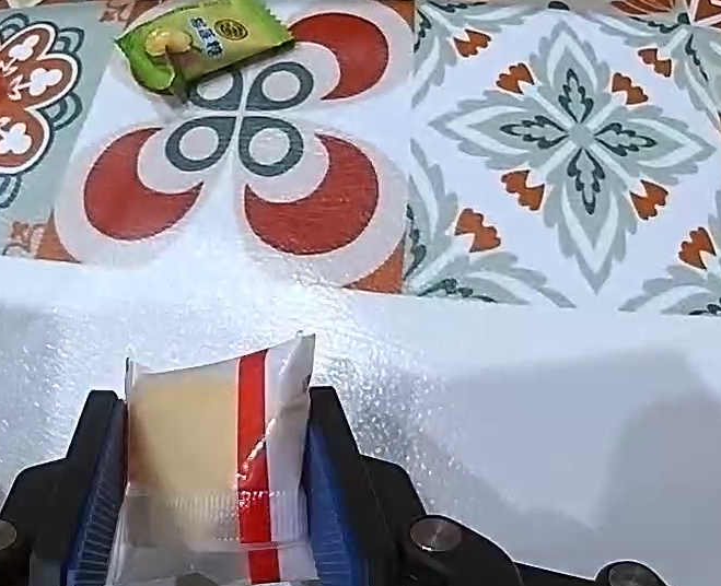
Quick one: depth of the point at <379, 67> in inches? 7.2 inches.
Any idea how far the point at <28, 526> is from the point at <272, 96> in inches? 5.4 inches.
Judging from the image, how far is the point at <379, 67> from the point at <620, 12> in inches? 3.3 inches.
Depth of the point at <618, 384> from the viewer in inches? 5.6 inches.
I'm wondering how far the point at <257, 551> is from the point at <618, 384>. Use inches. 3.4 inches.
